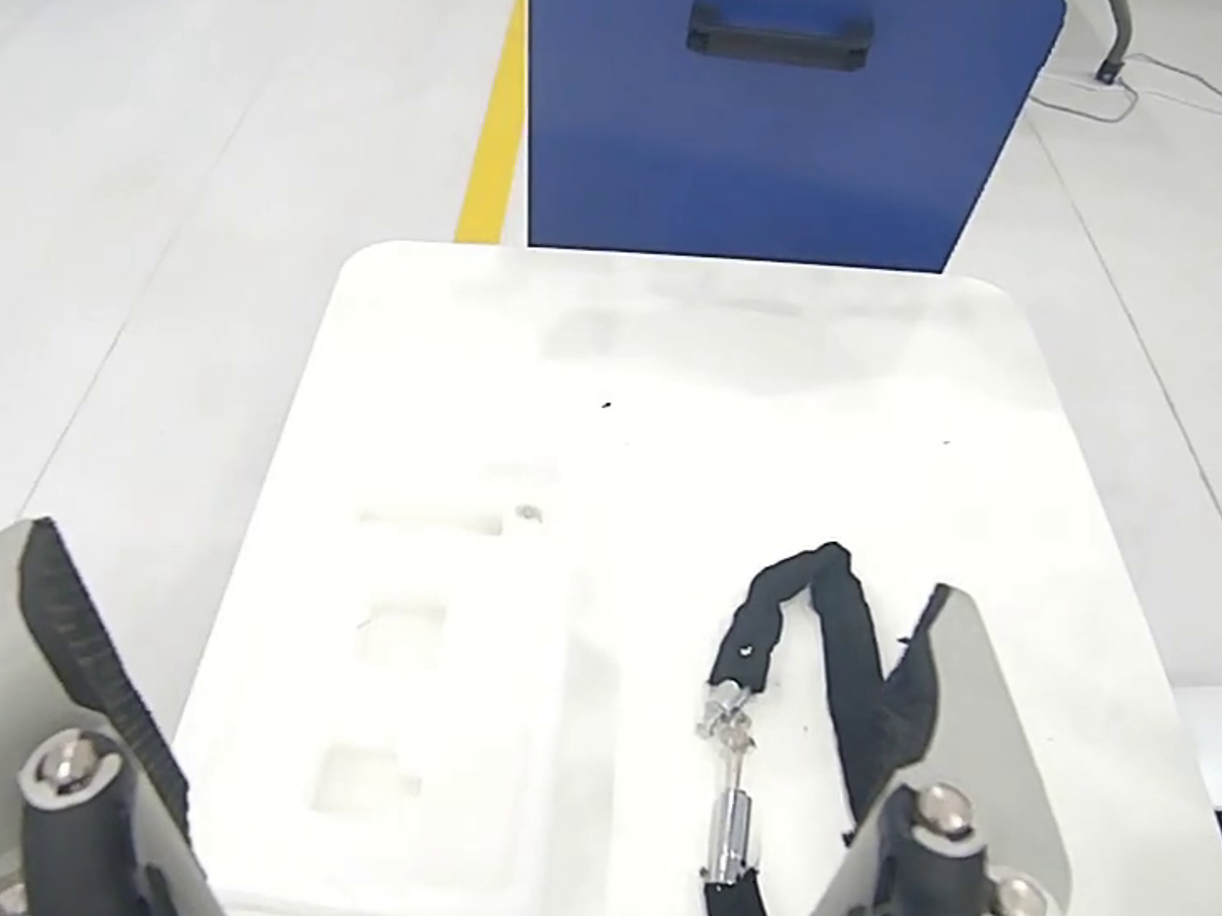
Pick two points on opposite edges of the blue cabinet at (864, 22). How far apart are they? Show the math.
True size ≈ 40.7 cm
Edges: (529, 0), (1056, 35)
Size in the image = √((1056 - 529)² + (35 - 0)²) = 528 px
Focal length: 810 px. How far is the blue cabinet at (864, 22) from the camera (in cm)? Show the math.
Distance = focal length × true size / size in the image = 810 × 40.7 / 528 = 62.4 cm
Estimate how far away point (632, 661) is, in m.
0.494
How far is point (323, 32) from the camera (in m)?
2.234
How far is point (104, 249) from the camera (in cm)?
169.3
